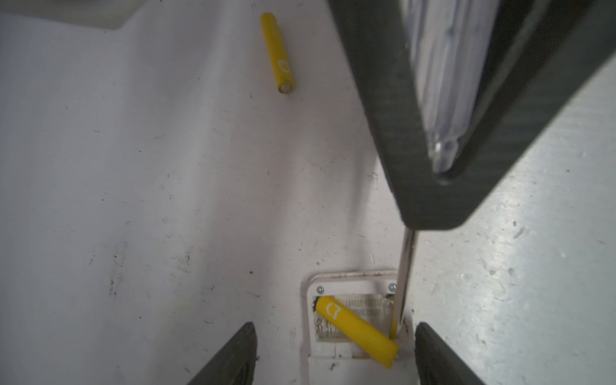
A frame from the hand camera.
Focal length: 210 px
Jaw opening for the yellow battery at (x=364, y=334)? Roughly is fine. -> The yellow battery at (x=364, y=334): about 0.01m.
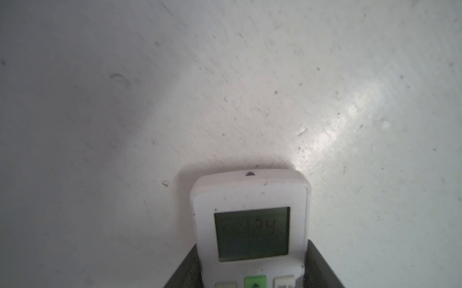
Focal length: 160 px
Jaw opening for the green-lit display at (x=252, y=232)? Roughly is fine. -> The green-lit display at (x=252, y=232): about 0.02m.
